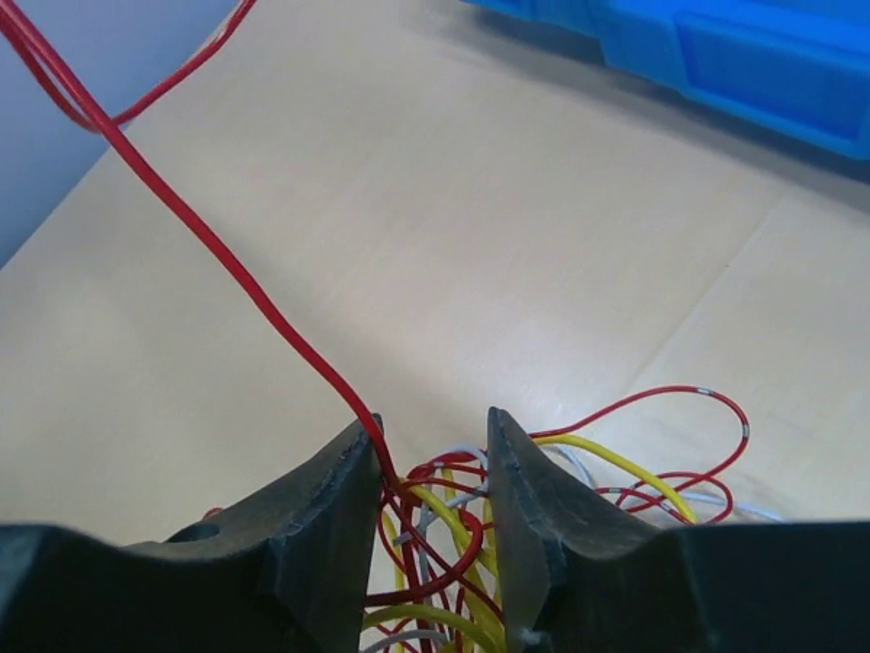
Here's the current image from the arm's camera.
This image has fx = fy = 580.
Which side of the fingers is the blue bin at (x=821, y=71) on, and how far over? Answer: 109 mm to the right
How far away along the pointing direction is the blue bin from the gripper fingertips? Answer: 81 mm
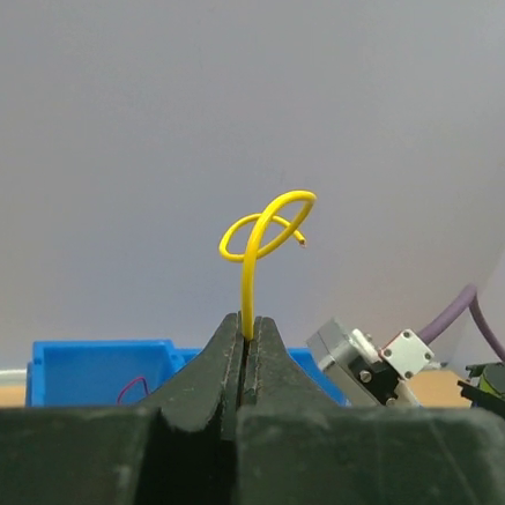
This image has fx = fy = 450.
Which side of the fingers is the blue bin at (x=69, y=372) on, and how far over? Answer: 217 mm to the left
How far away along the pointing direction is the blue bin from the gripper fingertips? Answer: 152 mm
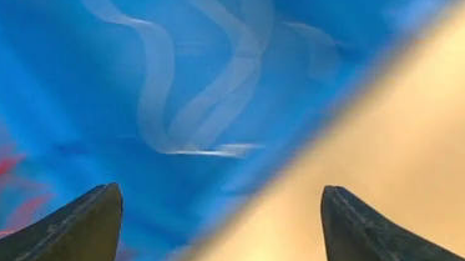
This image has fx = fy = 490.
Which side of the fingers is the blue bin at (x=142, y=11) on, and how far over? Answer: 64 mm to the left
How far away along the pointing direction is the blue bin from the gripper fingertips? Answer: 216 mm
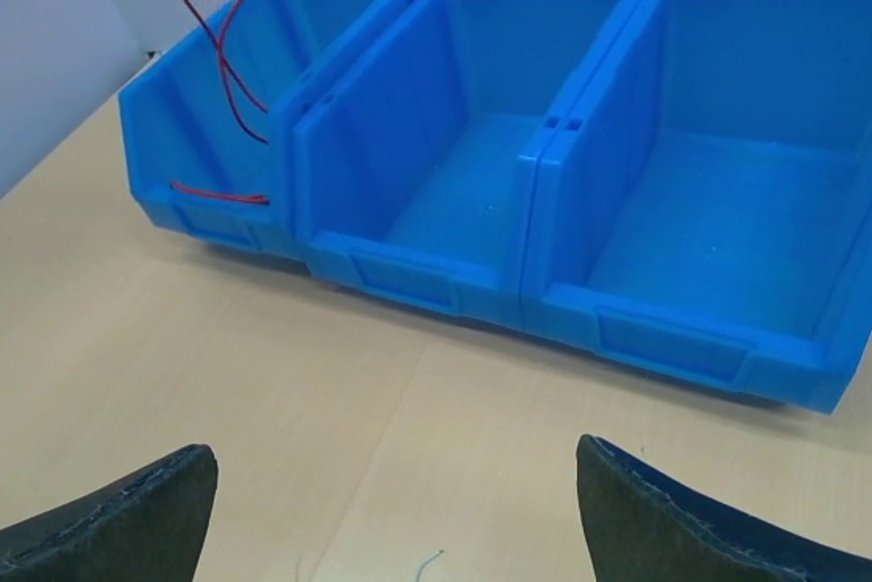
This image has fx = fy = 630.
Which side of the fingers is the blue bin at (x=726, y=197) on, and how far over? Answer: 209 mm to the right
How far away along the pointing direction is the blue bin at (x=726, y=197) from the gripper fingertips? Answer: 266 mm
